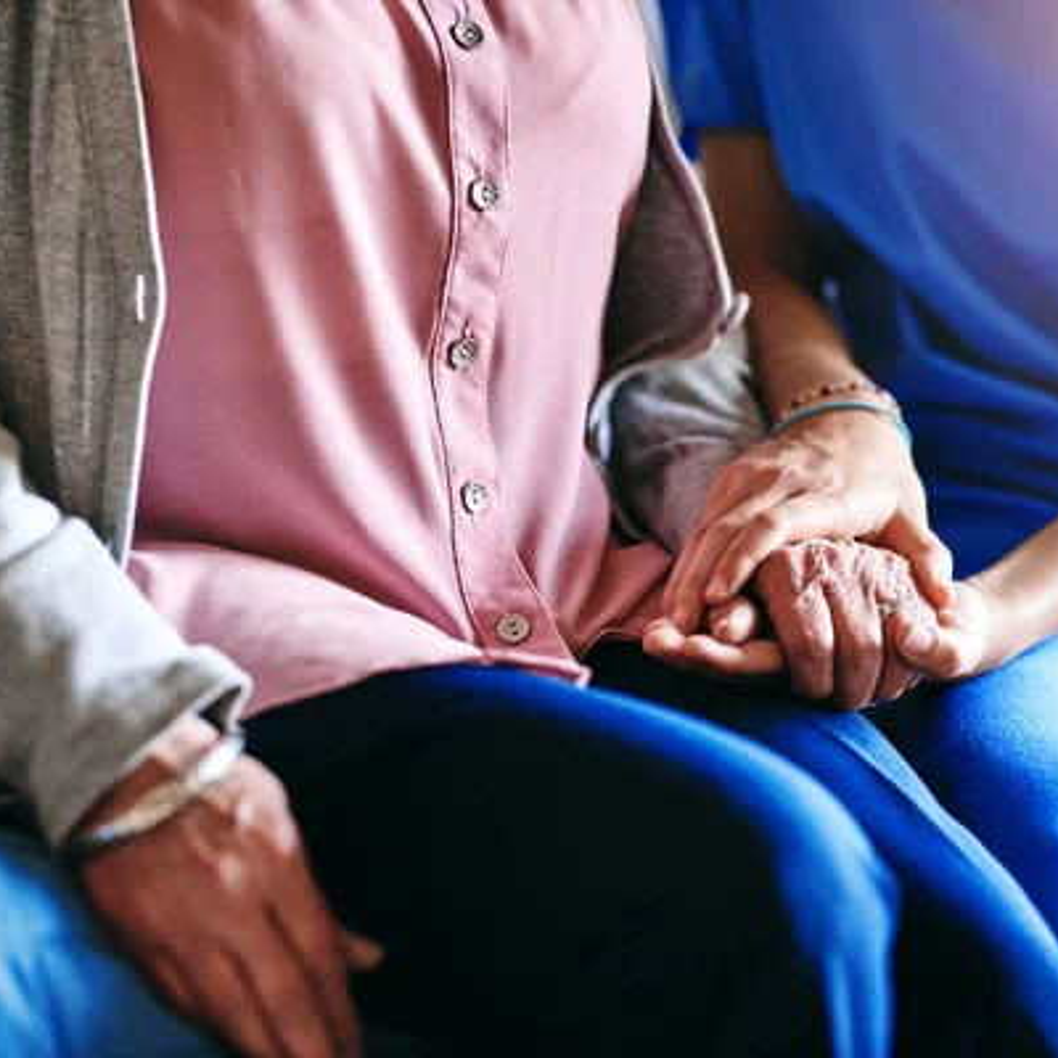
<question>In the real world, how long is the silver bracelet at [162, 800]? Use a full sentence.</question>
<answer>A ruler laid along the silver bracelet at [162, 800] would read about 2.7 inches.</answer>
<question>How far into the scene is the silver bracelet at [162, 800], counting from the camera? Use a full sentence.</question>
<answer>In camera coordinates, the silver bracelet at [162, 800] has a depth of 33.0 inches.</answer>
